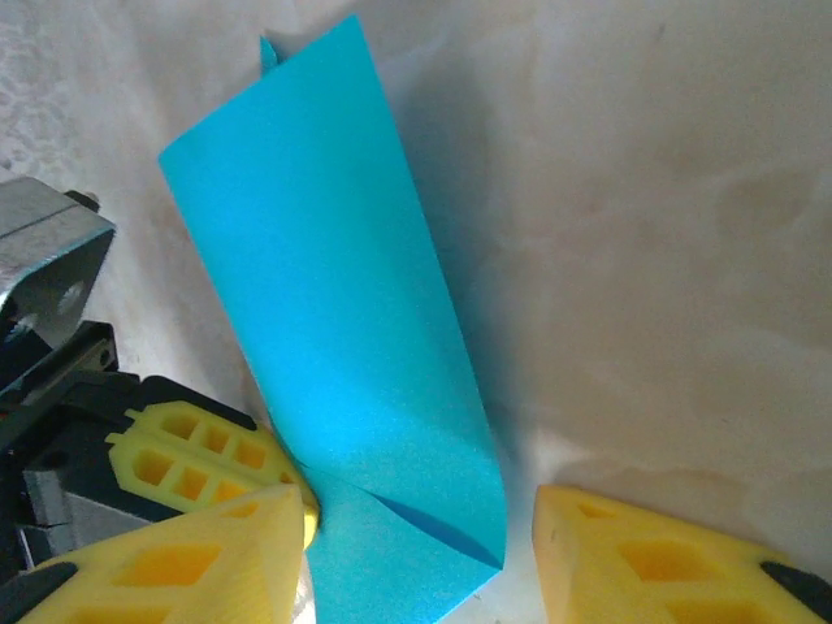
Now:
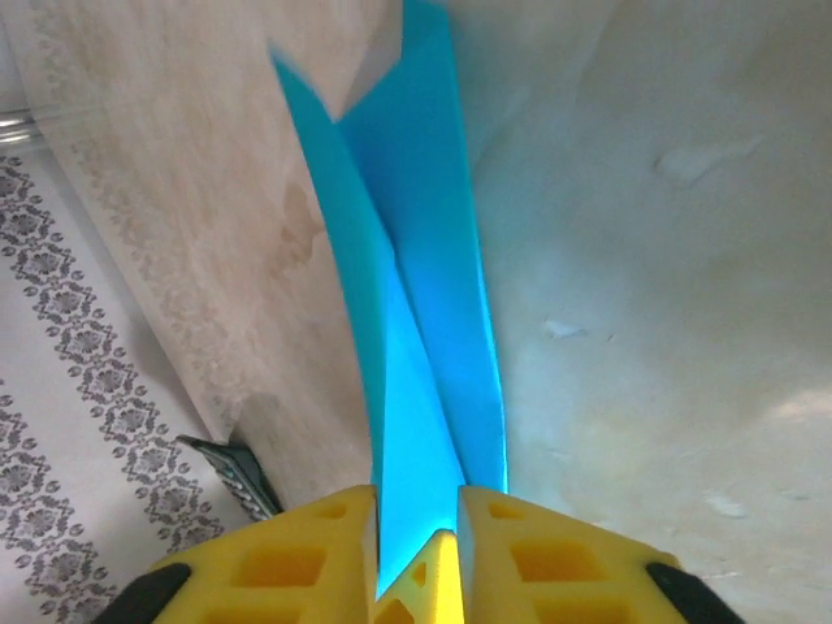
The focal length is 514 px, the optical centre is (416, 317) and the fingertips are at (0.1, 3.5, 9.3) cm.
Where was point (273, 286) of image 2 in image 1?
[149, 229]
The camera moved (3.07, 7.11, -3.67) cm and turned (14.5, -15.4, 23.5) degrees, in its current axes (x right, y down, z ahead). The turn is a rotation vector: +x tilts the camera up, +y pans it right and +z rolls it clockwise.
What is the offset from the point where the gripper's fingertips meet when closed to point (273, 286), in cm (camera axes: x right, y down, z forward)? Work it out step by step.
In image 1: (149, 229)
Lens distortion: small
With the camera's turn undone = (149, 229) rotated by (-14.5, 15.4, -23.5) degrees = (315, 437)
Disparity in y = 437 - 286 = 151 px
Pixels from centre = 437 - 317 = 120 px
Depth = (focal length * move down - pixels from centre * move ahead) / disparity = (514 * 7.11 - 120 * (-3.67)) / 151 = (3654.54 - (-440.4)) / 151 = 4094.94 / 151 = 27.1 cm
Right of the camera = (x - centre x) * depth / focal length = (273 - 416) * 27.1 / 514 = -7.5 cm
Down from the camera = (y - centre y) * depth / focal length = (286 - 317) * 27.1 / 514 = -1.6 cm
Offset = (right, down, depth) - fingertips = (-7.5, -1.6, 27.1) - (0.1, 3.5, 9.3) = (-7.6, -5.1, 17.8) cm
If I closed now, would that point be between the fingertips? no
